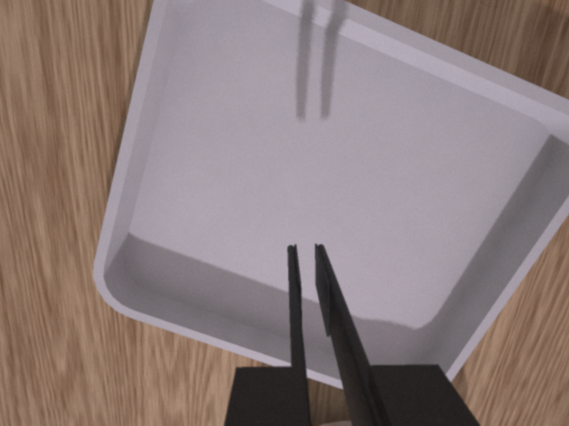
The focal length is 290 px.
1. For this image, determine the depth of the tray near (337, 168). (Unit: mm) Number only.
172
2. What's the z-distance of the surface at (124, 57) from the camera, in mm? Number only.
159
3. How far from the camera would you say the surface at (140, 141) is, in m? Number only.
0.154
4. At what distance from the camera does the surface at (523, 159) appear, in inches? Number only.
6.7
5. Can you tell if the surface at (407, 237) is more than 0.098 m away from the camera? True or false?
True
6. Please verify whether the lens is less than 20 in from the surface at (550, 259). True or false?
True
